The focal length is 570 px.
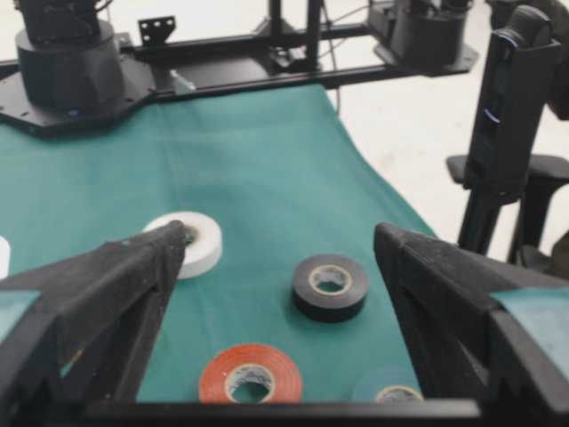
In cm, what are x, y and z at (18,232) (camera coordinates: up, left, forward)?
(-2.4, 26.1, 57.0)

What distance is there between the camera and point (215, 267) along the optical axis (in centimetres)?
53.5

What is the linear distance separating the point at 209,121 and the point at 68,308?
26.47 inches

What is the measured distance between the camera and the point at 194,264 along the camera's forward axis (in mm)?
519

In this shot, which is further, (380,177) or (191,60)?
(191,60)

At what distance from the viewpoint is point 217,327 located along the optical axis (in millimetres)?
476

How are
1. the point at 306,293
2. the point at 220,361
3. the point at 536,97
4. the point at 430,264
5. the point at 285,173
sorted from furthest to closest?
the point at 285,173, the point at 306,293, the point at 220,361, the point at 536,97, the point at 430,264

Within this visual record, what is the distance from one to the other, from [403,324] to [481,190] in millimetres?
309

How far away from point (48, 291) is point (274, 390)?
328mm

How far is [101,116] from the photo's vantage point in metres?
0.71

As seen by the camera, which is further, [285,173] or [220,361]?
[285,173]

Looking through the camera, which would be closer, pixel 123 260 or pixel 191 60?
pixel 123 260

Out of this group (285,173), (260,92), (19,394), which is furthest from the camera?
(260,92)

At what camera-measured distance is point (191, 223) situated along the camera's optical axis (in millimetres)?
555

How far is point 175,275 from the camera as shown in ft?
0.51

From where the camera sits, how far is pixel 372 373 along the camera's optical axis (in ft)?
1.45

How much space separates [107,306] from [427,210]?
1.92 metres

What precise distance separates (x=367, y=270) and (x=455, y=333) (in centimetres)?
43.3

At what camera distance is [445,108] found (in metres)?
2.54

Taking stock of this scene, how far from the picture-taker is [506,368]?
0.09m

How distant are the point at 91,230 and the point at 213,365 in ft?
0.74

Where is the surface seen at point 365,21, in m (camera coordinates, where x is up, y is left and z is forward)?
(0.333, -0.159, 1.004)

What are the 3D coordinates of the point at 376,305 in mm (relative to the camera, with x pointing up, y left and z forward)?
(-85, -88, 499)
